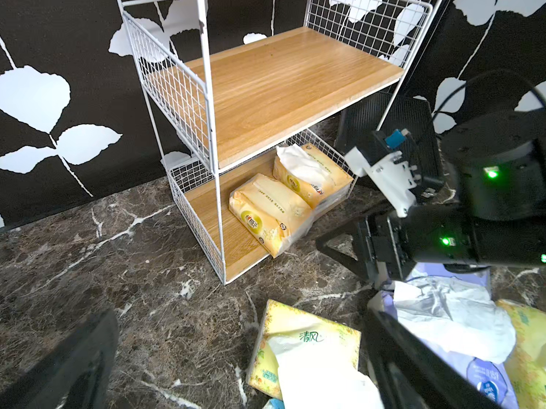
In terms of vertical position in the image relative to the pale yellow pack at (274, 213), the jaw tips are further down.
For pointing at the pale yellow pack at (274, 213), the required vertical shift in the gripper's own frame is down.
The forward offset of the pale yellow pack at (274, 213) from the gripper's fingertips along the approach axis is 10.7 inches.
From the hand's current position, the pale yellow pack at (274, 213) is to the right.
